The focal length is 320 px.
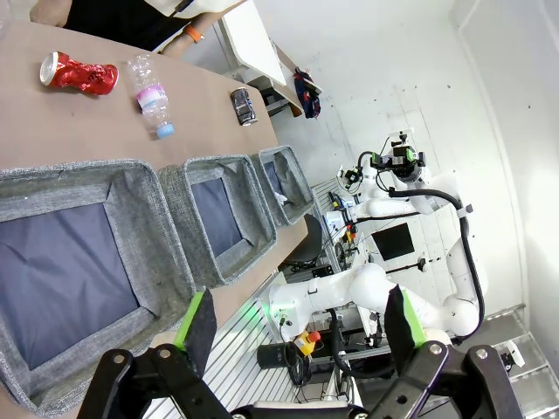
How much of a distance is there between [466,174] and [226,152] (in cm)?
345.9

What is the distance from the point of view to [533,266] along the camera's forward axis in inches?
115.27

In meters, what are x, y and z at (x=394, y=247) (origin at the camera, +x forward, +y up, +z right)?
(2.952, -0.320, 1.080)

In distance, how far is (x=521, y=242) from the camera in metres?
3.184

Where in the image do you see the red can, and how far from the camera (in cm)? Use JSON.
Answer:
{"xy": [77, 72], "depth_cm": 34.9}

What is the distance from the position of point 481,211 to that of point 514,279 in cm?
109.0

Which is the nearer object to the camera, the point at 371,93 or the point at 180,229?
the point at 180,229

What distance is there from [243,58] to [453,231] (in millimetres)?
3275

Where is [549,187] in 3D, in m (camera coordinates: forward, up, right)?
(2.177, 0.251, 2.455)

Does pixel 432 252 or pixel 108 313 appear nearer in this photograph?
pixel 108 313

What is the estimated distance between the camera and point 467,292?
0.828 metres

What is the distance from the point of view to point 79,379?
26.1cm

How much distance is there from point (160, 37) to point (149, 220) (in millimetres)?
579

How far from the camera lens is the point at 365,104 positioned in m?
3.551

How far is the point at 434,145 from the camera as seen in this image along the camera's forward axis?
11.136ft

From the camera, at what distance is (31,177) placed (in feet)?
0.806

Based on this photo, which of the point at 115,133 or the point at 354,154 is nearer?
the point at 115,133

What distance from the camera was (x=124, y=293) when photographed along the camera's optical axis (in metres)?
0.396
